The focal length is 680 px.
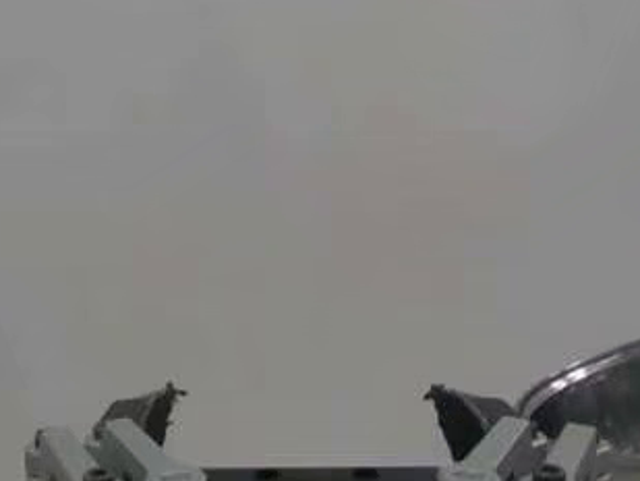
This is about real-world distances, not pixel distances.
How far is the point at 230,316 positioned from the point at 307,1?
11.84 inches

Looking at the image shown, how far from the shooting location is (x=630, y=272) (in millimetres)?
695

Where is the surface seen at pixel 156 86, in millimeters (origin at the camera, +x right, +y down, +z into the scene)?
(-152, -142, 617)

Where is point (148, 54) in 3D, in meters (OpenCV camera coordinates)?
(-0.158, -0.169, 0.613)

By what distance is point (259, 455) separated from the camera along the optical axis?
0.660m

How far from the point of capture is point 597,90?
2.195 ft

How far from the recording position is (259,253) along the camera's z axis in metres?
0.645

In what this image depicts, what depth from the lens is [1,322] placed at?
62.5 centimetres

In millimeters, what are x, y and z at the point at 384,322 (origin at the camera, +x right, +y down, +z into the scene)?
(60, 79, 664)

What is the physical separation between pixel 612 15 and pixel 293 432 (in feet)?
1.634

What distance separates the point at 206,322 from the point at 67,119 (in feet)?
0.750

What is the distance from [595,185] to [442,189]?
15.1 centimetres

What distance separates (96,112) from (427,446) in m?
0.448

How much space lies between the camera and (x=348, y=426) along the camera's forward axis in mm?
667

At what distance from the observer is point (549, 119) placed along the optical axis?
0.671 metres

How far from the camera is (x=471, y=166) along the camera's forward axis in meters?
0.670

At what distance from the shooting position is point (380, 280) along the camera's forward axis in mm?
661

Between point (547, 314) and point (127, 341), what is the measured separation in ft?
1.346
